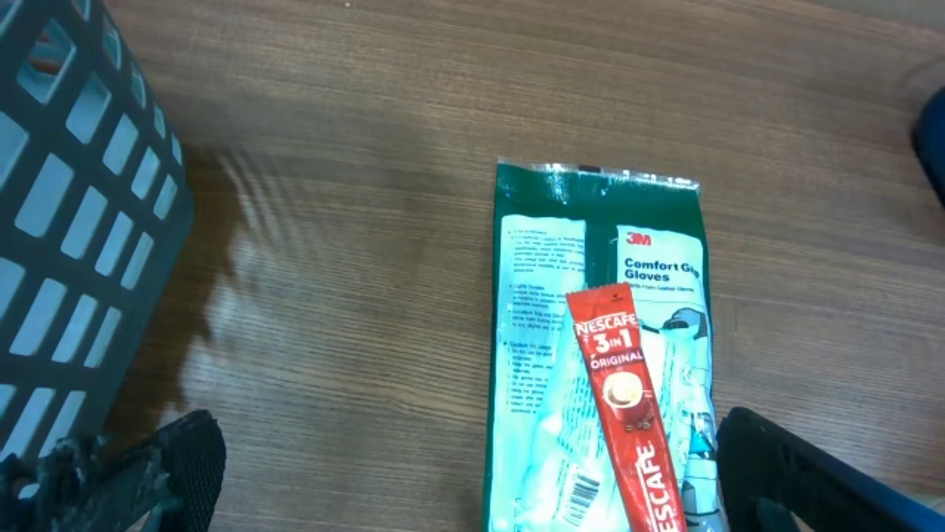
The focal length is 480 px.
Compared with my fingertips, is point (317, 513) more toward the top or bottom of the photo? bottom
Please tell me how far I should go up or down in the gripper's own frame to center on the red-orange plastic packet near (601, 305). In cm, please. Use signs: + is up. -5.0
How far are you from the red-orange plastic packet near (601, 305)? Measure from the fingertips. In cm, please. 15.8
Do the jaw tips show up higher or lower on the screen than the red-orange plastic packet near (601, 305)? lower
